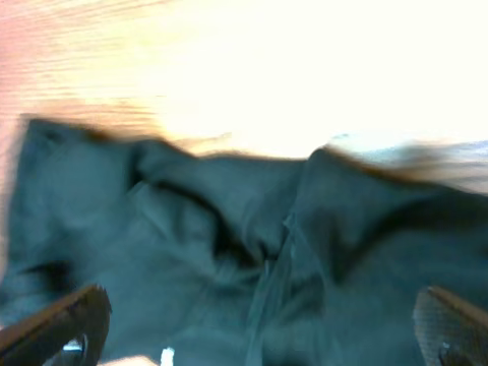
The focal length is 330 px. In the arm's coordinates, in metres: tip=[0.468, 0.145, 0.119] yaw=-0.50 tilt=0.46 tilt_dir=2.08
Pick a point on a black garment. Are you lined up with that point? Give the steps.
Black garment: pixel (262, 259)
Spot straight below the gripper: (327, 219)
Gap right in the picture: about -0.043 m
Gap up in the picture: about -0.035 m
Picture right, in the arm's axes = (cos(yaw), sin(yaw)) = (cos(-0.50), sin(-0.50)) = (0.878, -0.479)
Picture up, in the arm's axes = (-sin(yaw), cos(yaw)) = (0.479, 0.878)
Move = gap right * picture right + gap up * picture up = -0.043 * (0.878, -0.479) + (-0.035) * (0.479, 0.878) = (-0.055, -0.010) m
Goal = tip + move = (0.468, 0.145) + (-0.055, -0.010) = (0.413, 0.135) m
Distance to move = sqrt((-0.055)^2 + (-0.010)^2) = 0.056 m
Lined up (within 0.02 m)? 0.056 >= 0.02, so no
